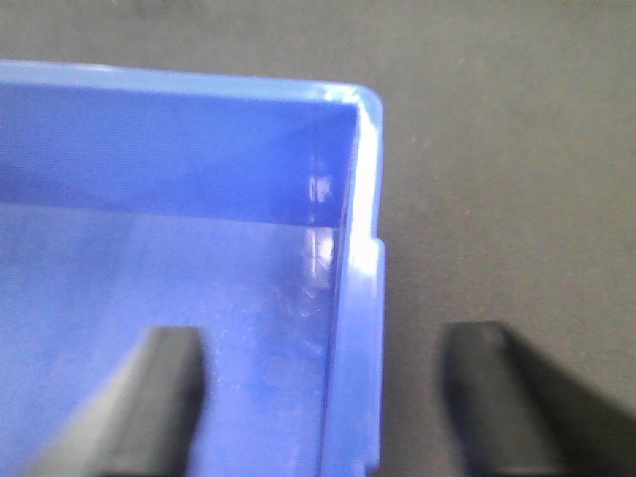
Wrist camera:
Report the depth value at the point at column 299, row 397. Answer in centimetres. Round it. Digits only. 39
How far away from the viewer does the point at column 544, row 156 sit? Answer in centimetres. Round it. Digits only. 52
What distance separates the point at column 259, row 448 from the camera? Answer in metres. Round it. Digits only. 0.37
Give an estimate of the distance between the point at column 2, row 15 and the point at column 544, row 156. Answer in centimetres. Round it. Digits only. 70
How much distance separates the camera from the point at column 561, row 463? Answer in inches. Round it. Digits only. 3
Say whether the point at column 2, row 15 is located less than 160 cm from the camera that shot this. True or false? True
